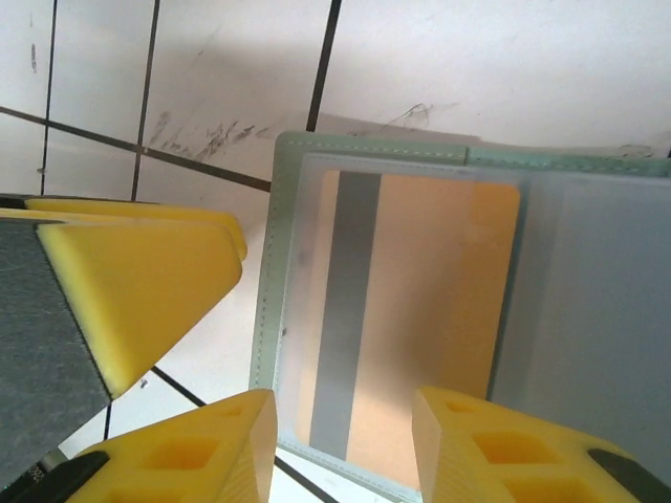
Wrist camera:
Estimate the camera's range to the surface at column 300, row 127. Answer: Depth: 14 cm.
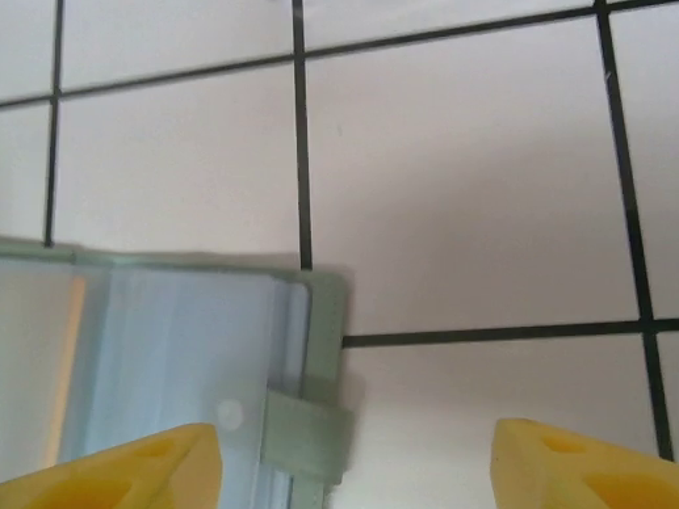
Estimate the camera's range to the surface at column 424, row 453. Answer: Depth: 15 cm.
